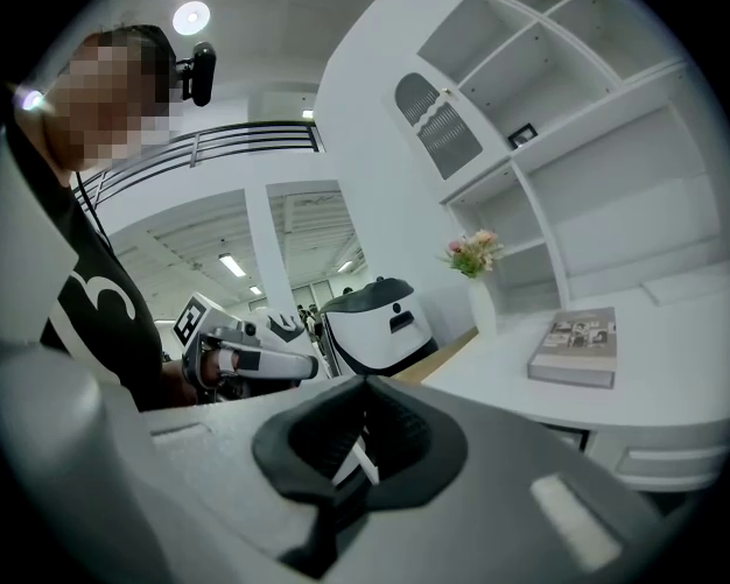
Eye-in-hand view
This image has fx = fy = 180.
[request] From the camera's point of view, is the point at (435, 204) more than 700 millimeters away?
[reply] Yes.
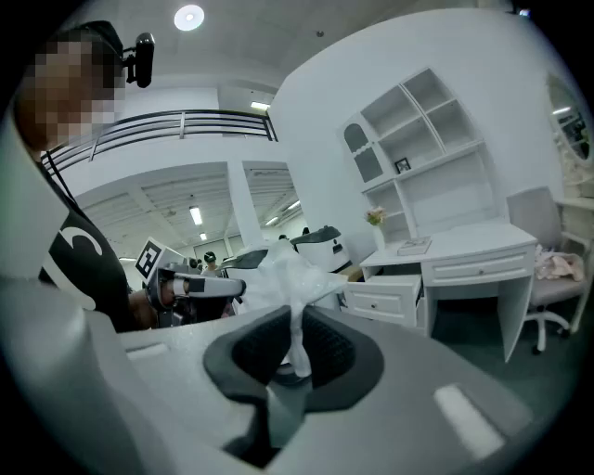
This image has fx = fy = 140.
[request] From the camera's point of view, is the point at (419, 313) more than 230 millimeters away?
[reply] Yes.
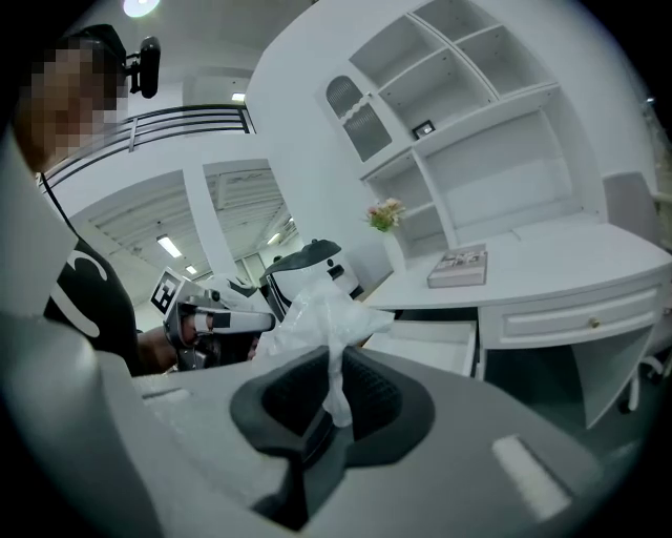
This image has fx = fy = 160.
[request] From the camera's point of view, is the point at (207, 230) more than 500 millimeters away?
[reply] Yes.
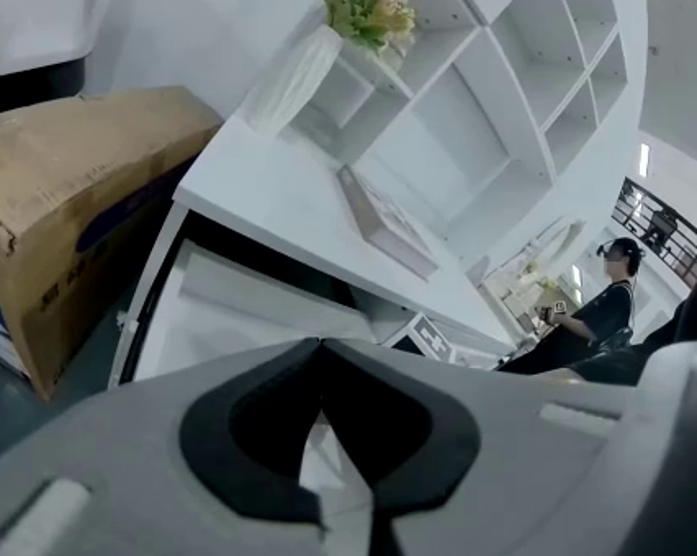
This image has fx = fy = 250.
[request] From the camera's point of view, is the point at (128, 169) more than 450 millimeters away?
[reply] No.
